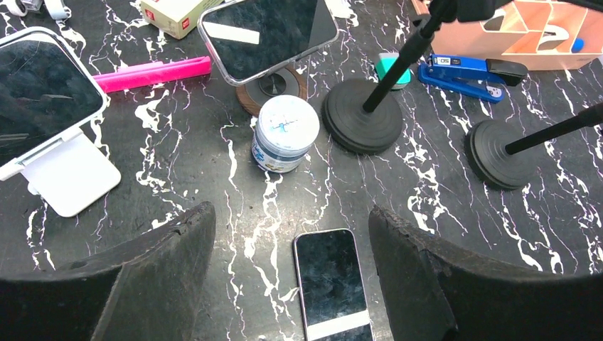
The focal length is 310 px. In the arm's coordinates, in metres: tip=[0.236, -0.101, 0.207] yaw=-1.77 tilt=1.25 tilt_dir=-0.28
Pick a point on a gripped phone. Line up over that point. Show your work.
Gripped phone: at (53, 99)
Going straight down, the gripper lands at: (249, 254)
Offset right in the picture ≈ -0.172 m
Offset up in the picture ≈ 0.105 m
Picture right, in the arm's axes = (cos(yaw), sin(yaw)) = (cos(-1.77), sin(-1.77)) = (-0.198, -0.980)
Picture up, in the arm's axes = (-sin(yaw), cos(yaw)) = (0.980, -0.198)
Move = offset right · picture right + offset up · picture up = -0.172 · (-0.198, -0.980) + 0.105 · (0.980, -0.198) = (0.137, 0.148) m
Goal = tip + move = (0.236, -0.101) + (0.137, 0.148) = (0.373, 0.047) m
Length of the move = √(0.137² + 0.148²) = 0.202 m
Lined up before moving (within 0.02 m)? 0.202 ≥ 0.02, so no
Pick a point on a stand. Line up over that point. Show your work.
Stand: at (285, 82)
Going straight down, the gripper lands at: (249, 254)
Offset right in the picture ≈ 0.033 m
Offset up in the picture ≈ 0.217 m
Picture right, in the arm's axes = (cos(yaw), sin(yaw)) = (cos(-1.77), sin(-1.77)) = (-0.198, -0.980)
Picture up, in the arm's axes = (-sin(yaw), cos(yaw)) = (0.980, -0.198)
Move = offset right · picture right + offset up · picture up = 0.033 · (-0.198, -0.980) + 0.217 · (0.980, -0.198) = (0.206, -0.075) m
Goal = tip + move = (0.236, -0.101) + (0.206, -0.075) = (0.442, -0.176) m
Length of the move = √(0.206² + (-0.075)²) = 0.219 m
Lined up before moving (within 0.02 m)? 0.219 ≥ 0.02, so no
